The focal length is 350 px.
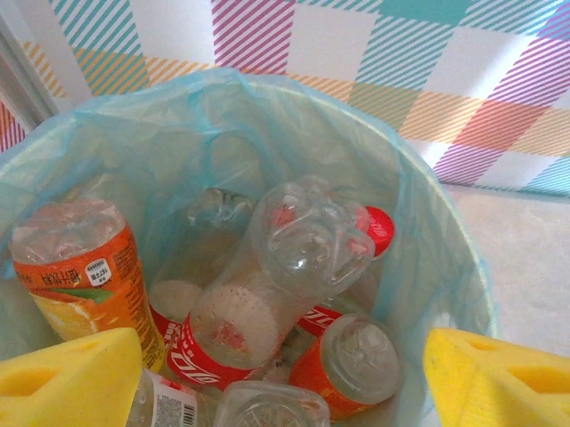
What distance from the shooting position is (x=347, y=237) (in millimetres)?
198

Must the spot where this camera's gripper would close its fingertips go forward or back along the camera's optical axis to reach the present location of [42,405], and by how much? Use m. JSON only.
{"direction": "back", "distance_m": 0.035}

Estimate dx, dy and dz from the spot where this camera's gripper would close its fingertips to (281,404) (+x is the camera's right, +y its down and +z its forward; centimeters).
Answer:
(0.0, 5.0, 6.3)

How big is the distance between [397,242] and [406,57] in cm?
28.5

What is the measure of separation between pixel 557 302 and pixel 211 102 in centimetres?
56.2

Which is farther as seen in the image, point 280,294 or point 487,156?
point 487,156

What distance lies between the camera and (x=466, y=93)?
1.463 feet

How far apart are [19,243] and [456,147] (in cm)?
55.1

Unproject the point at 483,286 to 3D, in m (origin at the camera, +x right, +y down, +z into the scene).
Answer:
(0.102, 0.036, 0.174)

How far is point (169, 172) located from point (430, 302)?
186 millimetres

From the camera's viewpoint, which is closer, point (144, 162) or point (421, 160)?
point (421, 160)

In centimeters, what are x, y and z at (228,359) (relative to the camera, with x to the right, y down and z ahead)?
(-3.1, 8.8, 21.2)

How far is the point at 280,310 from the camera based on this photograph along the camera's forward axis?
21.0cm

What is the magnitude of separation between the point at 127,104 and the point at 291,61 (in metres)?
0.269

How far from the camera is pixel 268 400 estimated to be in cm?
15.6

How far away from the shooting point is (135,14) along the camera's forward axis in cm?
38.0

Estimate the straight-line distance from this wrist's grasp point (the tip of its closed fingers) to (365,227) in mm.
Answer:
124

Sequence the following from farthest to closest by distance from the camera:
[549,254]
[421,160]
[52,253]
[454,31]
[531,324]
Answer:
[549,254], [531,324], [454,31], [421,160], [52,253]

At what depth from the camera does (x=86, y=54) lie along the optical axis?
1.402 feet

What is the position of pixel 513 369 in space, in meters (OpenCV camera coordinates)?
(0.046, 0.031, 0.068)

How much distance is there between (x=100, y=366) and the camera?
0.074m

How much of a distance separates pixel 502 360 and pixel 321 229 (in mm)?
131

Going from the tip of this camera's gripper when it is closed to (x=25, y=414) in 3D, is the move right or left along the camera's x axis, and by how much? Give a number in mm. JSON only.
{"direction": "left", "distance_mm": 41}

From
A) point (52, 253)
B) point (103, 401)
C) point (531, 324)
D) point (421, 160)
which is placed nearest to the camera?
point (103, 401)

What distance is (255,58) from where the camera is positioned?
41.9cm

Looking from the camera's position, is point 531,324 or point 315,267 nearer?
point 315,267

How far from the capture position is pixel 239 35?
1.296 ft
